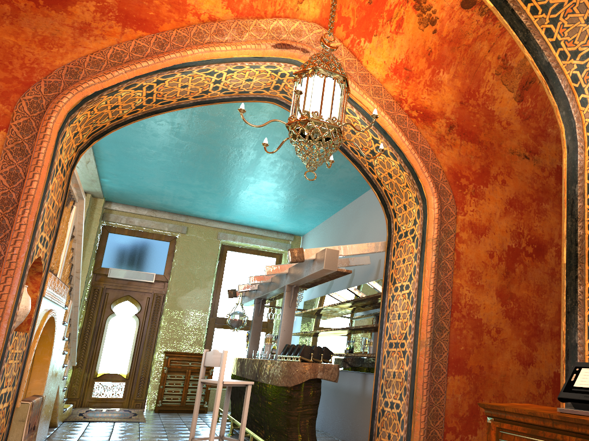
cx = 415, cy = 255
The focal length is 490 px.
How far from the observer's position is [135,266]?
36.5ft

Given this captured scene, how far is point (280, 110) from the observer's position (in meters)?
6.44

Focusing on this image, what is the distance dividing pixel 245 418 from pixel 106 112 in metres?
3.89

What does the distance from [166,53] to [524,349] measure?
498 centimetres

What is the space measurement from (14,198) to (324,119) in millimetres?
2454

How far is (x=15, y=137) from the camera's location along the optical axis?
3.86 meters

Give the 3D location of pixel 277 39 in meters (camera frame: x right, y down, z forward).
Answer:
(-1.41, -2.19, 4.97)

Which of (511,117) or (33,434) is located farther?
(511,117)

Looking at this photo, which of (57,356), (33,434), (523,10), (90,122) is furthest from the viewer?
(57,356)

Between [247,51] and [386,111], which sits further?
[386,111]

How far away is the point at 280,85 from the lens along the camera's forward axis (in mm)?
5719

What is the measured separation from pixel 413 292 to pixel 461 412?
144cm

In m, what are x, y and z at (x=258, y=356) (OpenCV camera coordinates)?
(-2.53, 1.68, 8.13)

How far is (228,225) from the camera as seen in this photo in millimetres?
12010

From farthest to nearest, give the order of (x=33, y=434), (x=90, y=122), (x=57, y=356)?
(x=57, y=356) > (x=33, y=434) > (x=90, y=122)

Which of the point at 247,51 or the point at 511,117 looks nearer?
the point at 247,51

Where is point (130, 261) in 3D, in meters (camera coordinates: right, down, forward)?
(-6.38, 0.14, 11.10)

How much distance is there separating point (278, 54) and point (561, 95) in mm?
2951

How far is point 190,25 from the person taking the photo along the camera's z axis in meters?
4.65

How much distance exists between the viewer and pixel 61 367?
6866mm

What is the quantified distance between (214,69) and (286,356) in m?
3.45

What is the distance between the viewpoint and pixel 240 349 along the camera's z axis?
11.9 metres

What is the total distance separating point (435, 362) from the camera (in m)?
5.35
